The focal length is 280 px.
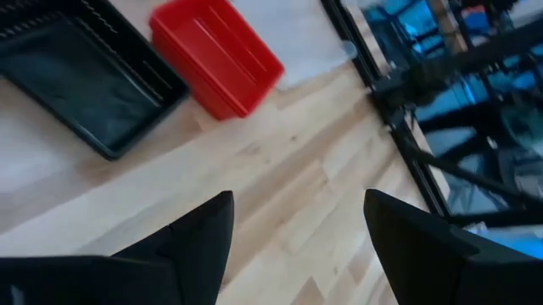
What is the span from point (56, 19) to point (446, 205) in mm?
905

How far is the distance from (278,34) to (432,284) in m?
0.533

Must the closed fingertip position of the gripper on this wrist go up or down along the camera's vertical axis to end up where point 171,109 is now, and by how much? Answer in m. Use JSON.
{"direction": "up", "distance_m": 0.066}

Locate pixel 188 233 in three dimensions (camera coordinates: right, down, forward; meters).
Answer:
(-0.022, 0.020, 0.070)

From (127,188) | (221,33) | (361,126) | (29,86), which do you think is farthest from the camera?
(361,126)

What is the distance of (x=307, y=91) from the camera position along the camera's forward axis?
540mm

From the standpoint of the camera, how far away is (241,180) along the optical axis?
15.29 inches

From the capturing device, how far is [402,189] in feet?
2.223

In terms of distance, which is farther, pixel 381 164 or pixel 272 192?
pixel 381 164

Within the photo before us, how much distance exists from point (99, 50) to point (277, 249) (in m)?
0.337

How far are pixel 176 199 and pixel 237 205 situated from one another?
8.5 centimetres

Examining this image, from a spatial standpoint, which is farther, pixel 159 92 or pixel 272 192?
pixel 272 192

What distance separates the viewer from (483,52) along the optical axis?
0.548 m

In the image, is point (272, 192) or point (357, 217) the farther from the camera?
point (357, 217)

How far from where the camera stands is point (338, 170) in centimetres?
53.5

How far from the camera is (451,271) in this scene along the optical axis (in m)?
0.061

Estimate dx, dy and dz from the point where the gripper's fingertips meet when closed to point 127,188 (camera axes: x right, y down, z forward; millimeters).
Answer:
(-168, 17, 184)

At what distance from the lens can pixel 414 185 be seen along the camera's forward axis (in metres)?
0.726

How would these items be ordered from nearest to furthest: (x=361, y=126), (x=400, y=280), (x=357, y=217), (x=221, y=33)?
(x=400, y=280) → (x=221, y=33) → (x=357, y=217) → (x=361, y=126)

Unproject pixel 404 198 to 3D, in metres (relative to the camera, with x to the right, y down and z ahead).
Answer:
(0.319, 0.106, 0.670)

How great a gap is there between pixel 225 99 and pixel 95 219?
0.187m

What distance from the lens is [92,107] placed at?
0.290 meters

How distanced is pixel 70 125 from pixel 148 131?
0.223ft

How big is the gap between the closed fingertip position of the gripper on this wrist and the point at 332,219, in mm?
400

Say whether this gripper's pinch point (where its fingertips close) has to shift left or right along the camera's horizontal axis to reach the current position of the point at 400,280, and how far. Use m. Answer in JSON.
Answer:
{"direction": "right", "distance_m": 0.028}

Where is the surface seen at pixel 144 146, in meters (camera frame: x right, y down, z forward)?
(-0.150, -0.011, 0.317)

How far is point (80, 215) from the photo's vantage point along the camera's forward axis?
0.261 metres
